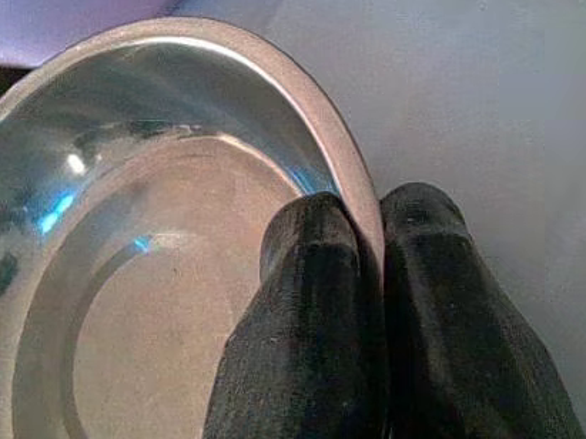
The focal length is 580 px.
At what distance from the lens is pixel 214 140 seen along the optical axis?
0.147 metres

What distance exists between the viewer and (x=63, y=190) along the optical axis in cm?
16.5

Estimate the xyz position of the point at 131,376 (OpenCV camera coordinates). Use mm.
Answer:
(-38, 37, 142)

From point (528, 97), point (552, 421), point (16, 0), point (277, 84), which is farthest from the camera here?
point (16, 0)

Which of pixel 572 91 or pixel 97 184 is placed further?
pixel 97 184

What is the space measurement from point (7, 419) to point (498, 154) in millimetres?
139

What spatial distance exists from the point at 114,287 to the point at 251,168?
4.9 centimetres

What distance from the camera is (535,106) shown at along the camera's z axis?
11.8 centimetres

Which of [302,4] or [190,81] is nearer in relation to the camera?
[190,81]

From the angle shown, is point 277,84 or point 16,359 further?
point 16,359

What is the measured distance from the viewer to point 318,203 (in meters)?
0.086

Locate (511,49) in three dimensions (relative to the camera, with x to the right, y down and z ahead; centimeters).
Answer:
(4.9, -3.8, 12.5)

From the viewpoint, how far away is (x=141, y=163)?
0.518ft

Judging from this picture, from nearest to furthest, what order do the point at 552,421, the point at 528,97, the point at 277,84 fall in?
the point at 552,421, the point at 277,84, the point at 528,97

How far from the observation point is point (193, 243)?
0.143 meters

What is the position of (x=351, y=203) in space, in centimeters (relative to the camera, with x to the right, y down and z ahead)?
(0.9, -0.2, 8.4)

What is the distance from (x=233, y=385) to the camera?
0.064 m

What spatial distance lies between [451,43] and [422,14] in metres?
0.013

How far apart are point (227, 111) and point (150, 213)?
0.038 m

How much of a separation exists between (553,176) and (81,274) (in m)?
0.122

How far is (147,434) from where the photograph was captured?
135 millimetres

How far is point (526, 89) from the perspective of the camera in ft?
0.394

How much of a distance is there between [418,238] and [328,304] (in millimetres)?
15
